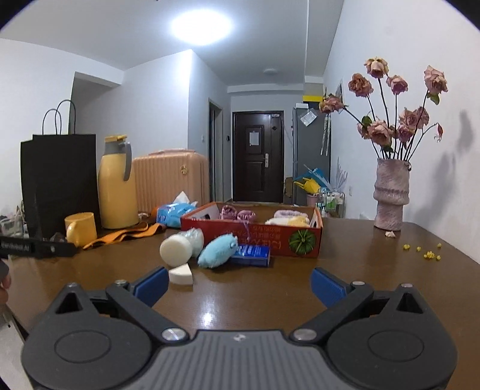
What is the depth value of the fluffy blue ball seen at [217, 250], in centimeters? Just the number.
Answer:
40.2
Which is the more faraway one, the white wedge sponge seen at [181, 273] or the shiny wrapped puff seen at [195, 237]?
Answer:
shiny wrapped puff
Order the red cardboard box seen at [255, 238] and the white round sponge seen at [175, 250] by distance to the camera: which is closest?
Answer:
white round sponge
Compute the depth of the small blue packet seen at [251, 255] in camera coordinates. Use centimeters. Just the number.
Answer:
41.9
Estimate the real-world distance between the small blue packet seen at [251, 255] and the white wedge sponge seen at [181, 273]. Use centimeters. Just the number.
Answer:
13.8
